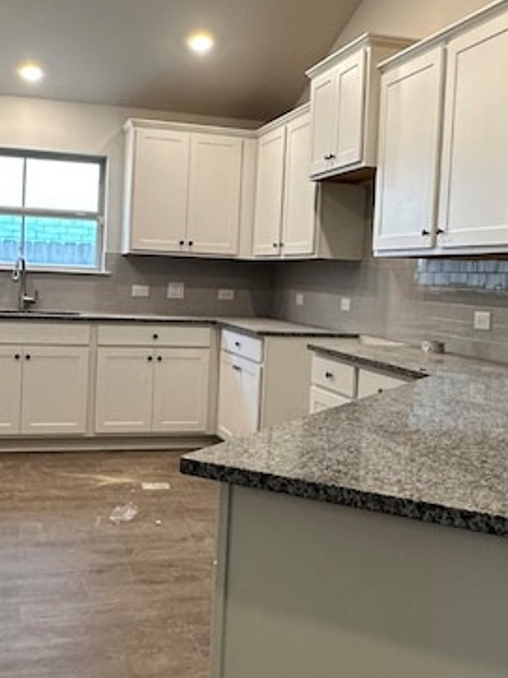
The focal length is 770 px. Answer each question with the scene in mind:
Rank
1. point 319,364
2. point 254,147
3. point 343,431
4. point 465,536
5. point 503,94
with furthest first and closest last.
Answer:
point 254,147, point 319,364, point 503,94, point 343,431, point 465,536

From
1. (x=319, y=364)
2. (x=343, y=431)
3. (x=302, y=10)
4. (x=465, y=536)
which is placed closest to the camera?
(x=465, y=536)

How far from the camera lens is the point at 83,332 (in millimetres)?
5110

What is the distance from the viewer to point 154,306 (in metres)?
5.99

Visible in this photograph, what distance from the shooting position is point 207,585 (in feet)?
10.0

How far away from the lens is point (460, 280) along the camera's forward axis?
3.70 meters

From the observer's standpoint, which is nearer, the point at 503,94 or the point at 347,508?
the point at 347,508

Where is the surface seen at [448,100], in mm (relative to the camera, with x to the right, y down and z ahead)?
(818, -1008, 3204)

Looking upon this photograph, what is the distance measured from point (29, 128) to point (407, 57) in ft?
10.4

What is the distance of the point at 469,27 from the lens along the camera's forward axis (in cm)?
304

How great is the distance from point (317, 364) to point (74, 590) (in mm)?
1712

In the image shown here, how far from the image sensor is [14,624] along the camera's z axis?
2.64m

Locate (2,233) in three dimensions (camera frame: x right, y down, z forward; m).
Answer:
(-1.88, -0.80, 5.67)

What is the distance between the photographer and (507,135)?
2.82 m

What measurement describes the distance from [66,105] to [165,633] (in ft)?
14.0

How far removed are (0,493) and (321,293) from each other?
2448 millimetres

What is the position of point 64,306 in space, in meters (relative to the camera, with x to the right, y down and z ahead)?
(-1.45, -0.26, 5.81)

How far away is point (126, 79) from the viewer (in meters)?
5.41

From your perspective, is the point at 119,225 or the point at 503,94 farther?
the point at 119,225

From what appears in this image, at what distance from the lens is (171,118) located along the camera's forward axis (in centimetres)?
597

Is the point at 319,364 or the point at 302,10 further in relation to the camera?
the point at 302,10

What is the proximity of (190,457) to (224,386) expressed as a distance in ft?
13.1

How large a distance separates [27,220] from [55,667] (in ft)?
13.2
